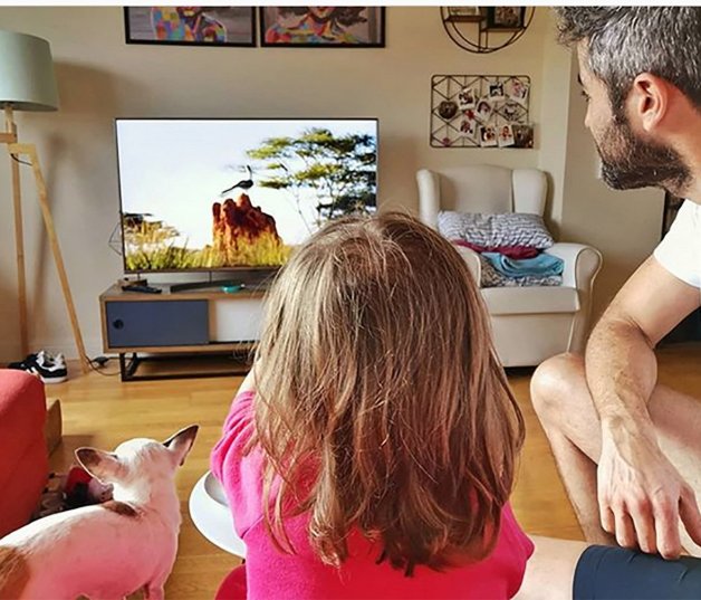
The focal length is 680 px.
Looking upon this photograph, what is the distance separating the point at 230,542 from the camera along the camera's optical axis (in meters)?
1.10

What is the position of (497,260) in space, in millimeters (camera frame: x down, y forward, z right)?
(-178, 3117, 670)

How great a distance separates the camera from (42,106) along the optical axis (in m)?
3.04

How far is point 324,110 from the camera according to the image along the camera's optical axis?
3520mm

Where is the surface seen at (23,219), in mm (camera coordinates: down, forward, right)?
(-399, 3387, -1620)

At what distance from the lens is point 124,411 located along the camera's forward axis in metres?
2.71

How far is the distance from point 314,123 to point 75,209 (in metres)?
1.28

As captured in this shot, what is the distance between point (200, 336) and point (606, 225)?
7.08 ft

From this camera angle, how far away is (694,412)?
119 cm

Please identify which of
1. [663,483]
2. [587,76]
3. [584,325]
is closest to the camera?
[663,483]

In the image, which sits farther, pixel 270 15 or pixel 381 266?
pixel 270 15

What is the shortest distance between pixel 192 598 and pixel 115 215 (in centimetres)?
237

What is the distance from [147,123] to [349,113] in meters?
1.03

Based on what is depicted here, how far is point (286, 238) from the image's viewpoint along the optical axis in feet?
10.9

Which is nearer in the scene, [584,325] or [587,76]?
[587,76]

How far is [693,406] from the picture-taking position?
1197 millimetres

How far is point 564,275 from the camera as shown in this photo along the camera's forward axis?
314cm

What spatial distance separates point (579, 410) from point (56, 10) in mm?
3159

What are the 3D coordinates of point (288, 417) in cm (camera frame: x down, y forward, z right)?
(13, 76, -7)

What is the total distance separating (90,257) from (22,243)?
322 mm

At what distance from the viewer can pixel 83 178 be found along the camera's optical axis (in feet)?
11.2

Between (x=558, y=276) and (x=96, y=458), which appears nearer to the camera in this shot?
(x=96, y=458)

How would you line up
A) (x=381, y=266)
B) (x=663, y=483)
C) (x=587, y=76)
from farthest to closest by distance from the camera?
1. (x=587, y=76)
2. (x=663, y=483)
3. (x=381, y=266)
